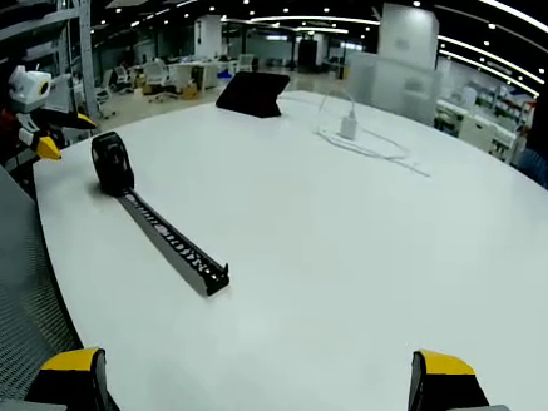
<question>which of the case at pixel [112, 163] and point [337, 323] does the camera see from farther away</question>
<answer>case at pixel [112, 163]</answer>
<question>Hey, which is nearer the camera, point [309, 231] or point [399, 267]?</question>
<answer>point [399, 267]</answer>
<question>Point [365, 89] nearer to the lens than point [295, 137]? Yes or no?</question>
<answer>no</answer>
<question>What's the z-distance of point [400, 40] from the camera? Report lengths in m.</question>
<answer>3.674</answer>
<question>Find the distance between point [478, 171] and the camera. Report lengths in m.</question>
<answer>0.505</answer>
